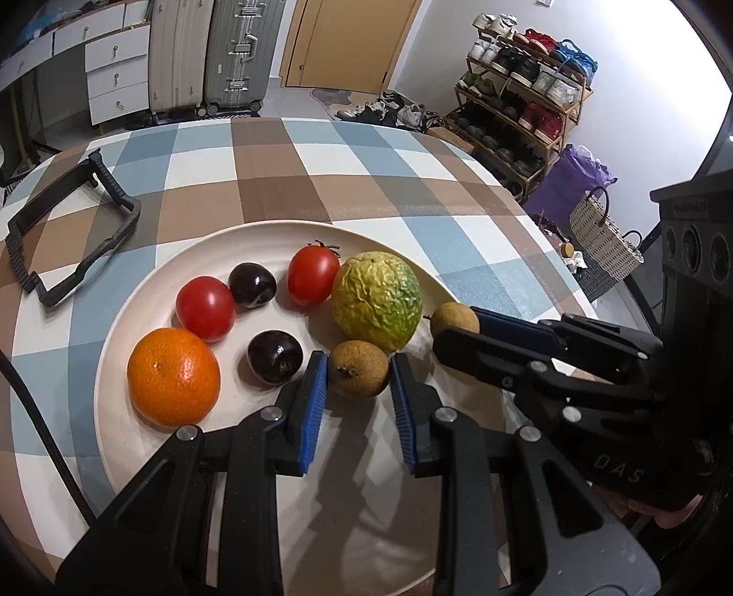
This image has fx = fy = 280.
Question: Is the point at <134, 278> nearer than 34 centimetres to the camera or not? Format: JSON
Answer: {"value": true}

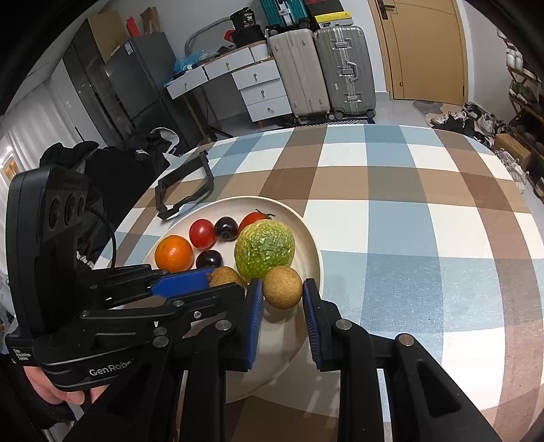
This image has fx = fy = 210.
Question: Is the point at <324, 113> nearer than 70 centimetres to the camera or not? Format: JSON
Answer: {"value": false}

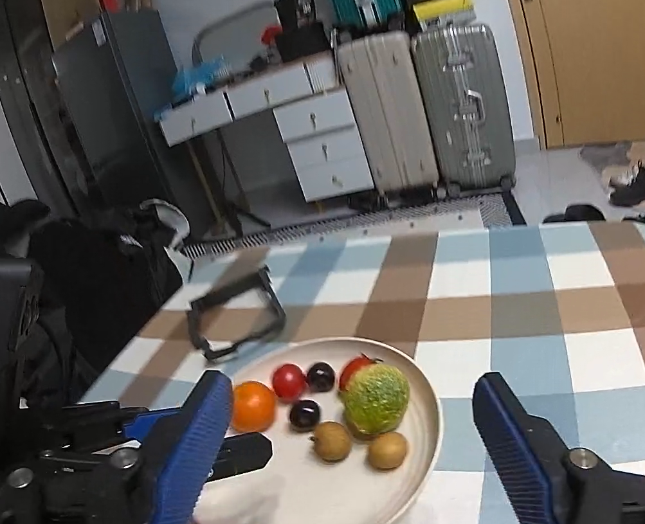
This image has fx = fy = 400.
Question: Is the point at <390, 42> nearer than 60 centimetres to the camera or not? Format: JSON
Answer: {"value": false}

